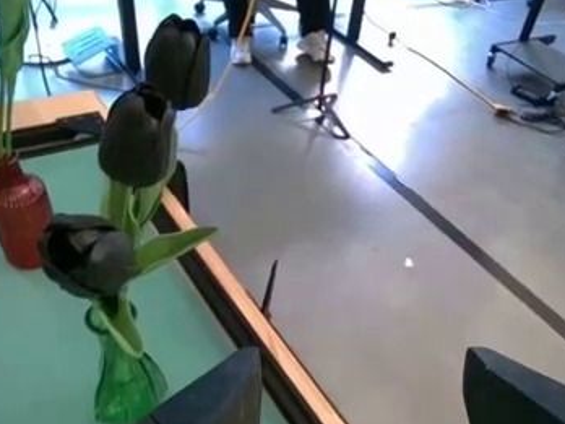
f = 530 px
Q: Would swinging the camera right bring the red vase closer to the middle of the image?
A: No
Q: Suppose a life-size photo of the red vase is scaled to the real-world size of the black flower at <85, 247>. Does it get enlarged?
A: No
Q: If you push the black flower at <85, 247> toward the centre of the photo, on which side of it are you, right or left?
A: Left
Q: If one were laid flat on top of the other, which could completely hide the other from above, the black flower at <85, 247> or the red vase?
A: The red vase
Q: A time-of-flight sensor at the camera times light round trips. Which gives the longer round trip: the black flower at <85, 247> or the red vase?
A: The red vase
